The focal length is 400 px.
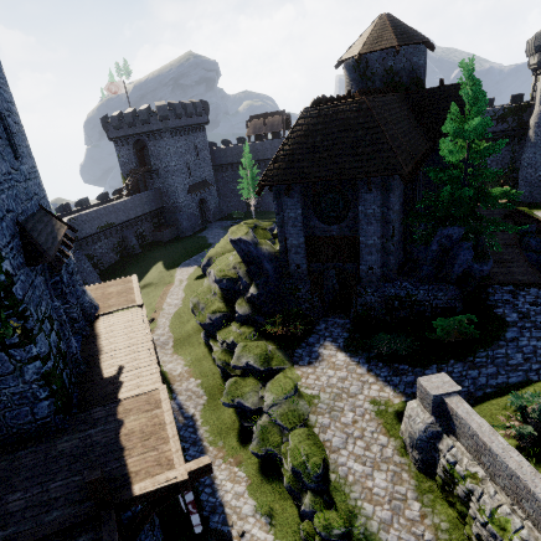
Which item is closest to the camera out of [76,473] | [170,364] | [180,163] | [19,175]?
[76,473]

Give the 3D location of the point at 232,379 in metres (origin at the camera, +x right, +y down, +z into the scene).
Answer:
(-1.91, 5.42, 19.16)

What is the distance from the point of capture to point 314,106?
2051 centimetres

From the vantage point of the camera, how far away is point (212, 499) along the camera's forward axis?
14.9m

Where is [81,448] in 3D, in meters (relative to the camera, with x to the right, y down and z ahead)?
(-5.18, 4.87, 10.04)

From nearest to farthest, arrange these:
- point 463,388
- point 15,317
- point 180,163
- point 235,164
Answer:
point 15,317 → point 463,388 → point 180,163 → point 235,164

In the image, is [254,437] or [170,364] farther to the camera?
[170,364]

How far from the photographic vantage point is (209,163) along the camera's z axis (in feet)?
205

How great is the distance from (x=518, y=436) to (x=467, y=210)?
35.7ft

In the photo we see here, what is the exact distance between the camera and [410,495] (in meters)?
13.0

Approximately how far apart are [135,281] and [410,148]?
16.3 meters

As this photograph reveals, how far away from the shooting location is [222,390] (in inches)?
826

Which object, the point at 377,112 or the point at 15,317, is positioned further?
the point at 377,112

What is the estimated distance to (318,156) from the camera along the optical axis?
65.1ft

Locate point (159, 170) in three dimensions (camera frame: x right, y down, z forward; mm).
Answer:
(-15715, -13771, 55873)

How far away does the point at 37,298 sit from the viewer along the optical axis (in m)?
11.6

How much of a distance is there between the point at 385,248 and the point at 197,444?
1298cm

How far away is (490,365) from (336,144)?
37.9 feet

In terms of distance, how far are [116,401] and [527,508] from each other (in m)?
11.5

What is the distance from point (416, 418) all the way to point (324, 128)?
13.7m

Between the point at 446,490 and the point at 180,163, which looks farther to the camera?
the point at 180,163

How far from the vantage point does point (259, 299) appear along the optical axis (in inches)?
858

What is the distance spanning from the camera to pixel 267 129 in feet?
205
